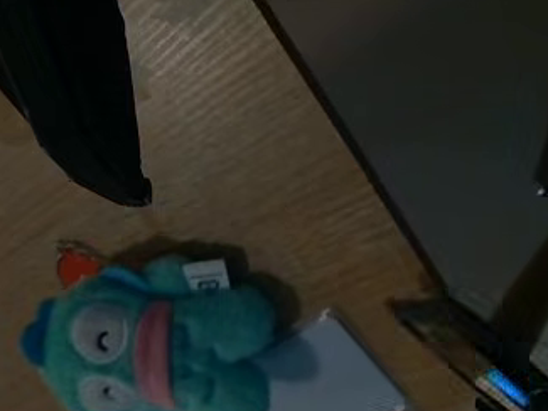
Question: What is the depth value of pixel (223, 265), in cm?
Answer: It's about 27.1 cm away.

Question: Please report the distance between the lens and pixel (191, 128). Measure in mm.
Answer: I'd say 256 mm.

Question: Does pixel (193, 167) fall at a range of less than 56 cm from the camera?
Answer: yes

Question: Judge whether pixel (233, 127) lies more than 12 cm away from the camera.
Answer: yes

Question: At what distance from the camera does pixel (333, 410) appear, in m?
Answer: That's 0.301 m.

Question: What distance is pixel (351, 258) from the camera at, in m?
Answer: It's 0.261 m away.

